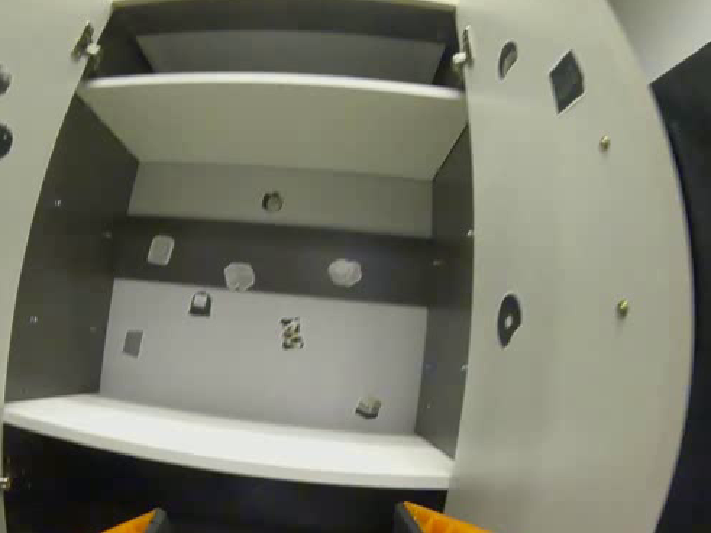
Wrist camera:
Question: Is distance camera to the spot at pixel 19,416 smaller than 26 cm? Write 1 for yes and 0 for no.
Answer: 0

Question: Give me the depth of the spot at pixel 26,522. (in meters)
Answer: Approximately 0.375 m

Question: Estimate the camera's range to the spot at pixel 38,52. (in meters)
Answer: Approximately 0.355 m

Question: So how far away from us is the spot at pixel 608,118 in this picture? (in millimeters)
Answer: Approximately 215 mm

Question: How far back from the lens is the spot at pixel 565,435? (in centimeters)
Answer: Approximately 22.5 cm

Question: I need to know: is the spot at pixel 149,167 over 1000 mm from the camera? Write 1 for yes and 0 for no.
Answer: 0

